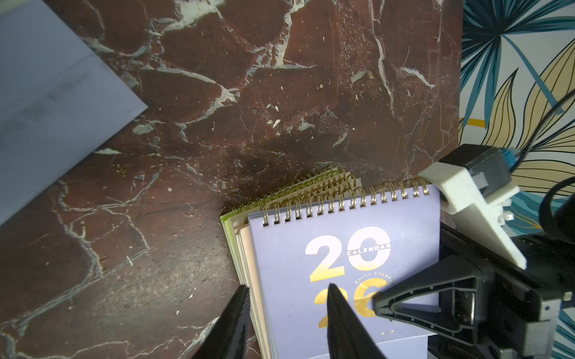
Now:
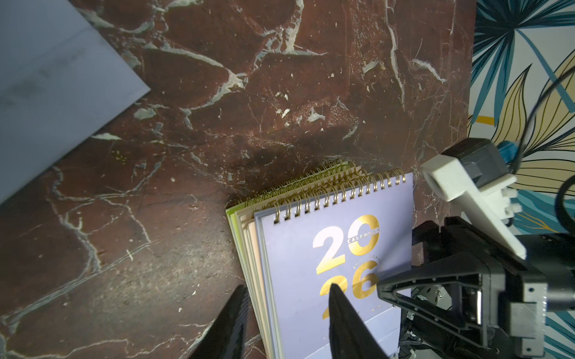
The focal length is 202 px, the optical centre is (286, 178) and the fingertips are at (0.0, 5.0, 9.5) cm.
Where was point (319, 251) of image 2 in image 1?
[312, 259]
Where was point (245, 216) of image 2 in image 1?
[237, 222]
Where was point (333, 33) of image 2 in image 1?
[321, 47]
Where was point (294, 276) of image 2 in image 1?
[286, 280]
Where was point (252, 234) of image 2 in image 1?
[244, 239]
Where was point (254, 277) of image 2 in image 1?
[247, 280]
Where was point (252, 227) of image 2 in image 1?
[244, 232]
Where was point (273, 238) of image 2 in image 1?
[264, 242]
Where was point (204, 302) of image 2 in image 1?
[200, 304]
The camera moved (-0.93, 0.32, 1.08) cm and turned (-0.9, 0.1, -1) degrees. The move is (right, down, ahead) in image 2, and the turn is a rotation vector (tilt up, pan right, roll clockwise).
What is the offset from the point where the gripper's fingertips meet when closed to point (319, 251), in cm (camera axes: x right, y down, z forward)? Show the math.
Same point in image 1: (312, 259)
Lens distortion: small
Without the rotation = (312, 259) rotated by (0.9, -0.1, 1) degrees = (310, 256)
Parallax in x = 310 - 319 = -9 px, too small to triangulate
Estimated depth ≈ 16.4 cm
Right of the camera ≈ 2.6 cm
Down from the camera ≈ 5.5 cm
From the fingertips = (right, down, depth) - fingertips = (2.6, 5.5, 16.4) - (0.0, 5.0, 9.5) = (2.6, 0.5, 6.9) cm
Would closing now pinch that exact spot? no
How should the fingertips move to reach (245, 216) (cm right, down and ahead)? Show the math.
Same point in image 1: (237, 222)
Lens distortion: small
Without the rotation = (237, 222) rotated by (0.9, -0.1, 1) degrees = (236, 218)
Parallax in x = 236 - 245 = -9 px, too small to triangulate
Estimated depth ≈ 15.9 cm
Right of the camera ≈ -3.3 cm
Down from the camera ≈ 2.8 cm
From the fingertips = (right, down, depth) - fingertips = (-3.3, 2.8, 15.9) - (0.0, 5.0, 9.5) = (-3.3, -2.2, 6.4) cm
Would closing now pinch that exact spot? no
